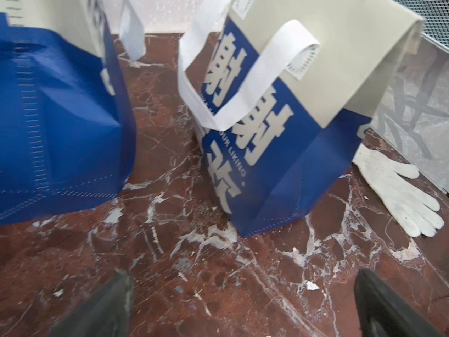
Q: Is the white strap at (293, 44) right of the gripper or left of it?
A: Right
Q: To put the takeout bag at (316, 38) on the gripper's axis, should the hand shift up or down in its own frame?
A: Up
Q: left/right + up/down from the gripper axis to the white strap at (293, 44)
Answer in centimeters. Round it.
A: 4 cm to the right; 7 cm up
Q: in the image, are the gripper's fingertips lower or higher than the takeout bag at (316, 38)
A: Lower
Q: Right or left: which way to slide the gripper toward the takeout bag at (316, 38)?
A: Right
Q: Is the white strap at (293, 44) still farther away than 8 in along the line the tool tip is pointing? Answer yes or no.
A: No
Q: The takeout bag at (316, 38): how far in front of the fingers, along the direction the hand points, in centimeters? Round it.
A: Roughly 12 cm
